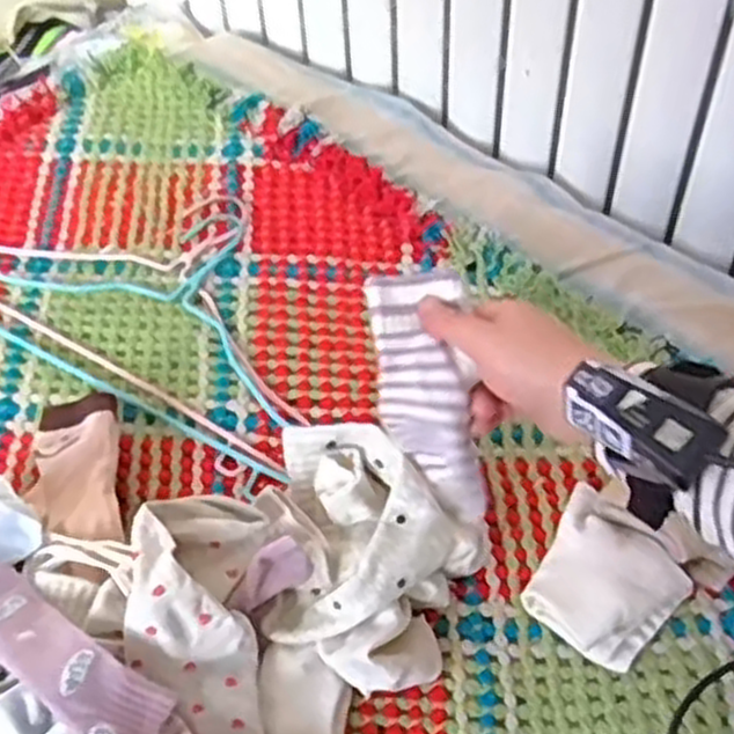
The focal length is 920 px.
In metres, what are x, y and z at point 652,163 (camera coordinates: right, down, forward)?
(0.253, -0.179, 0.819)

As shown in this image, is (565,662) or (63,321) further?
(63,321)

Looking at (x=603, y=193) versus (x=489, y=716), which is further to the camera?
(x=603, y=193)

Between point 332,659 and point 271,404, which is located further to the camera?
point 271,404

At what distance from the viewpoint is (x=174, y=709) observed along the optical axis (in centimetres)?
50.5

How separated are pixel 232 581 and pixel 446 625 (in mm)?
143

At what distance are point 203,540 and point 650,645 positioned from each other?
0.284 metres

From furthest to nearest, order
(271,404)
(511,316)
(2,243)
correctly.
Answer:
(2,243)
(271,404)
(511,316)

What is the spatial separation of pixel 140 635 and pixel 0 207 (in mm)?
489

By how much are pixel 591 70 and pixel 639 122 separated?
6.2 centimetres

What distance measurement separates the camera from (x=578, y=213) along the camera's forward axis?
32.71 inches

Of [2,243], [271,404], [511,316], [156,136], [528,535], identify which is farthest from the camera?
[156,136]

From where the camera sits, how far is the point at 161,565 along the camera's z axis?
508 mm

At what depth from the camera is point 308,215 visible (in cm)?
82.3

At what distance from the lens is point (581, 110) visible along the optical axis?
839 millimetres

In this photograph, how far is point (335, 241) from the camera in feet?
2.626

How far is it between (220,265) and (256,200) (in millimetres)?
81

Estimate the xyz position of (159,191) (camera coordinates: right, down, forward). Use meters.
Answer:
(-0.186, -0.157, 0.853)

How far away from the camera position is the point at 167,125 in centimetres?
91.0

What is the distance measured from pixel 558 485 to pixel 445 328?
0.623 feet

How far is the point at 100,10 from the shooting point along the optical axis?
3.946 ft

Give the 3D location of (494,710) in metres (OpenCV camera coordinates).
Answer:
(0.078, 0.209, 0.545)

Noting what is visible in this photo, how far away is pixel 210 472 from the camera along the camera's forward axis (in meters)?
0.663
